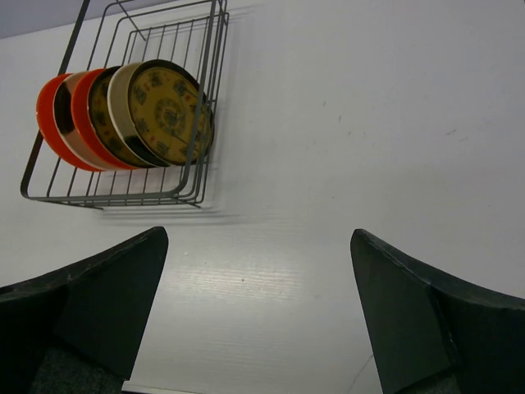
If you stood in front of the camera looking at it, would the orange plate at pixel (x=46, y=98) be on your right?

yes

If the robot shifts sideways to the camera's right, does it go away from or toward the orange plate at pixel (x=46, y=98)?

away from

